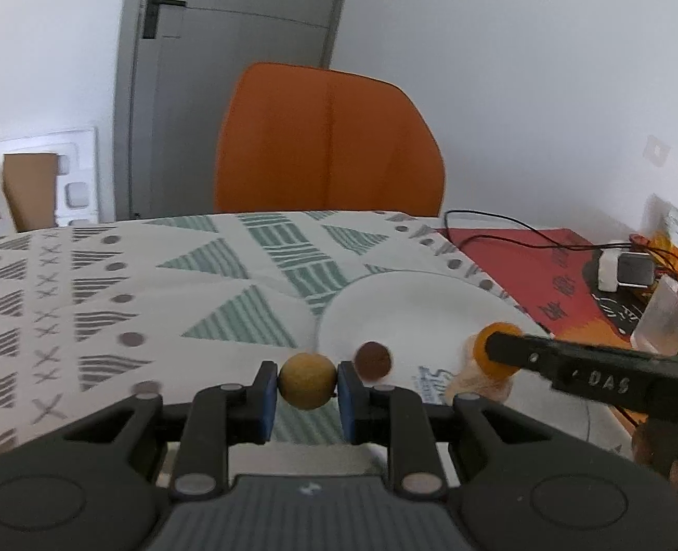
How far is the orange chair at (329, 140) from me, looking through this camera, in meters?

0.712 meters

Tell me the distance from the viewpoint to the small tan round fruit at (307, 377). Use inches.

5.4 inches

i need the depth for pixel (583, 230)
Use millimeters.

750 millimeters

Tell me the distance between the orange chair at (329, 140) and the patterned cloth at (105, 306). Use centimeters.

56.3 centimeters

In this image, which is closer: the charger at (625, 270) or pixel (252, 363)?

Pixel (252, 363)

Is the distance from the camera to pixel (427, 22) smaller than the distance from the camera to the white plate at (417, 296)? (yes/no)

No

